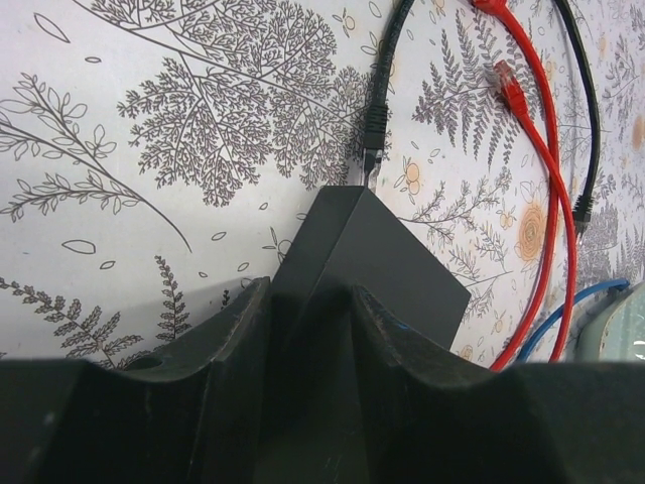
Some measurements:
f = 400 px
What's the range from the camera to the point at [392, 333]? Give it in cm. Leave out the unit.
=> 9.5
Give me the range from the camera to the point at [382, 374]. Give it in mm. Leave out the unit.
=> 82
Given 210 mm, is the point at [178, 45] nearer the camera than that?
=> Yes.
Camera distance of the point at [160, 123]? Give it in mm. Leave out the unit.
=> 125
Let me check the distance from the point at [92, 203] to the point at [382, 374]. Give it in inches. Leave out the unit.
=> 3.7
